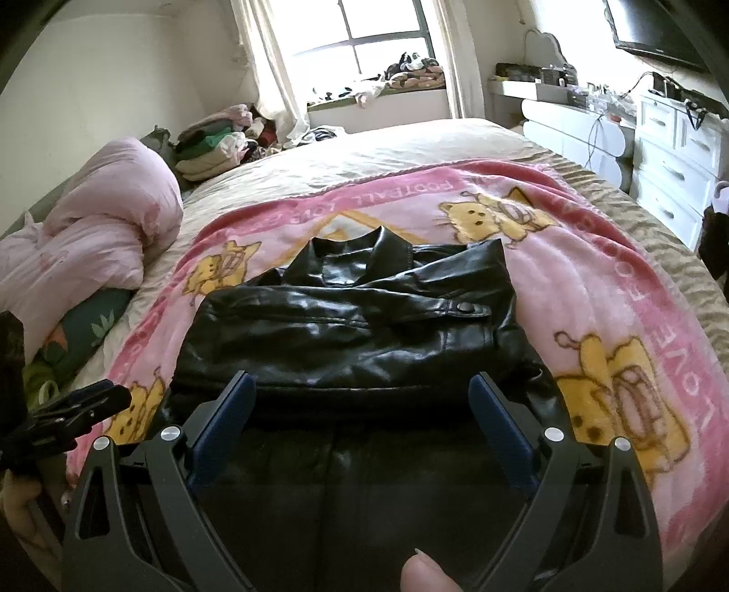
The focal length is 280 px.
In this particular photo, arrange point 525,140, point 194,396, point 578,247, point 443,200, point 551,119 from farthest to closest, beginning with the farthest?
1. point 551,119
2. point 525,140
3. point 443,200
4. point 578,247
5. point 194,396

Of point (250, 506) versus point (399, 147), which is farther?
point (399, 147)

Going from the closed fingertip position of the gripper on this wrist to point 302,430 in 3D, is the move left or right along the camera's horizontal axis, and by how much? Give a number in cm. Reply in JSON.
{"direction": "left", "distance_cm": 5.8}

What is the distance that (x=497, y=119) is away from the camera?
2.110 m

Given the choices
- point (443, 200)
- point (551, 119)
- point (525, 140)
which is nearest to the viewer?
point (443, 200)

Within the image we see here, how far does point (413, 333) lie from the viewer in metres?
0.267

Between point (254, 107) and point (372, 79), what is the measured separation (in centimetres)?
120.8

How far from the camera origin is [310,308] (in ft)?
1.086

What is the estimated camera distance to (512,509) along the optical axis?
0.140 metres

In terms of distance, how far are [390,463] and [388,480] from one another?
0.015m

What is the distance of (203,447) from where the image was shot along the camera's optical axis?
2.66 inches

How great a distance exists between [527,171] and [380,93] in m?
2.364

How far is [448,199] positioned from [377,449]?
49.0cm

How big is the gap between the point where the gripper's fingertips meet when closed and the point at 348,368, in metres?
0.130

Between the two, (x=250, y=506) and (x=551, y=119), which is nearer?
(x=250, y=506)

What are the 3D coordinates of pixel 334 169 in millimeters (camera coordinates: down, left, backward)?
(-476, 102, -940)

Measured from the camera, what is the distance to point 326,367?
264mm

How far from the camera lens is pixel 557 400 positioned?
0.181 m

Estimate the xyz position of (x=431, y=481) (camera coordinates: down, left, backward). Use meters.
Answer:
(0.142, -0.054, -0.180)

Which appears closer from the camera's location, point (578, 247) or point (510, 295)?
point (510, 295)

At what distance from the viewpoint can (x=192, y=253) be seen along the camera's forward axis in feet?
2.171

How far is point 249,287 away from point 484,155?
2.573 ft

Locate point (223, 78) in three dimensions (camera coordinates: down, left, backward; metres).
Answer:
(-2.246, 1.403, -1.895)

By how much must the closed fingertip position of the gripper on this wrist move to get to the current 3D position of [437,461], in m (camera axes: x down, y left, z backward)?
(0.094, -0.059, -0.064)

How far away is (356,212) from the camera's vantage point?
0.579 meters

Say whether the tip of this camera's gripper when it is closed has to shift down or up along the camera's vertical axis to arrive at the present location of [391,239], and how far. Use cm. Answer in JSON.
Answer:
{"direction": "up", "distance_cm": 12.6}

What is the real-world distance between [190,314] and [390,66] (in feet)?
9.450
